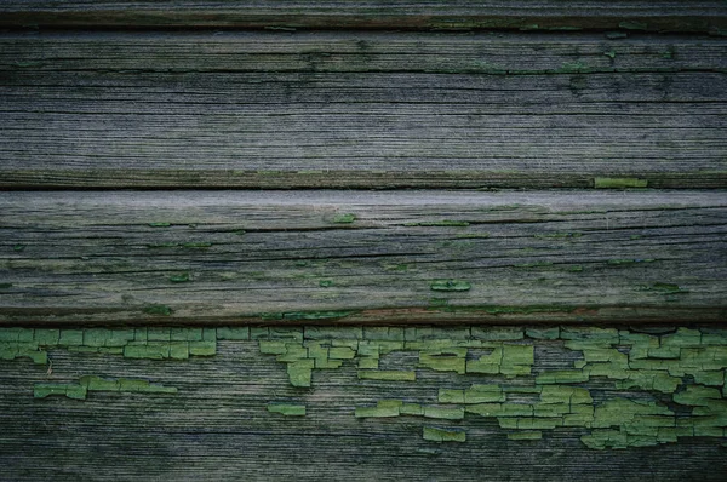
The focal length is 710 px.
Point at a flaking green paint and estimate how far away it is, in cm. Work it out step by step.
Location: (619, 183)
Endpoints: (594, 183), (647, 183)
Size in the image = 647 − 594 = 53 px
Physical size ≈ 4.3 cm
Distance = focal length × physical size / size in the image = 710 × 4.3 / 53 = 57.6 cm
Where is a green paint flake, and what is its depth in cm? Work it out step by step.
Location: (388, 376)
Endpoints: (359, 374), (416, 377)
Size in the image = √((416 − 359)² + (377 − 374)²) = 57 px
Physical size ≈ 4.6 cm
Distance = focal length × physical size / size in the image = 710 × 4.6 / 57 = 57.3 cm
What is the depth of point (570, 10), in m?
0.57
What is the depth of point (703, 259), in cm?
56.3
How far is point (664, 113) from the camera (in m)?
0.57
